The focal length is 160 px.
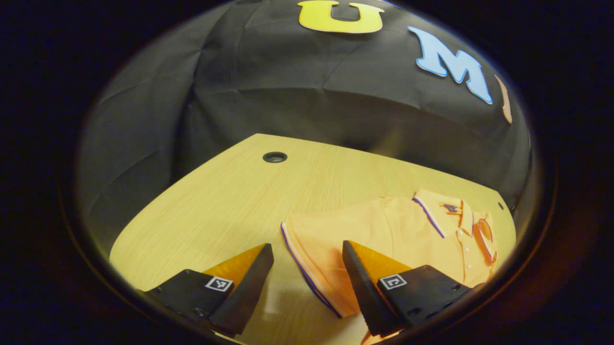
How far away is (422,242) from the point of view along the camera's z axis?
0.160 meters

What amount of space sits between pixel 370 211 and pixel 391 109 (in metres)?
0.369

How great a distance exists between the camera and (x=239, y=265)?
9.4 cm

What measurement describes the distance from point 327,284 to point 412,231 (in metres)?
0.155

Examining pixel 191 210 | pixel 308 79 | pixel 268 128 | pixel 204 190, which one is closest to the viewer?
pixel 191 210

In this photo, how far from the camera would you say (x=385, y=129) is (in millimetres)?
413

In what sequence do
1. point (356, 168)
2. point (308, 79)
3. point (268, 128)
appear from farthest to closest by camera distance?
point (268, 128), point (308, 79), point (356, 168)

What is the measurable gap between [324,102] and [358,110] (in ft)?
0.360

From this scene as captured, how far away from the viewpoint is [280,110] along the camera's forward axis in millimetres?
482

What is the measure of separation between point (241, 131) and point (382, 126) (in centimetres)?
52.4

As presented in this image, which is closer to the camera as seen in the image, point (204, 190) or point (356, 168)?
point (204, 190)

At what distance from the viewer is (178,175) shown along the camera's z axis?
60.3 centimetres

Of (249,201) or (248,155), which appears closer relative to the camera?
(249,201)

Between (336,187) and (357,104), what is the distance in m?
0.318

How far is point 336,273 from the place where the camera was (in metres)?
0.130

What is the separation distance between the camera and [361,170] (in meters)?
0.326

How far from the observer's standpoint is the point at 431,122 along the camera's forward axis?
34.1cm

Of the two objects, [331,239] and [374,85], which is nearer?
[331,239]

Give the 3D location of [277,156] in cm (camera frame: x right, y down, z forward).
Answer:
(-7.0, -5.2, 34.5)

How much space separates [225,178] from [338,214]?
0.206 m

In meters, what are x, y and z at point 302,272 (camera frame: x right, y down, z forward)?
(-0.005, 0.116, 0.132)

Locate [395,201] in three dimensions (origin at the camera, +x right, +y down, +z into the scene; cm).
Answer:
(15.6, 5.2, 23.8)

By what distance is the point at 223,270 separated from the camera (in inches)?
3.19
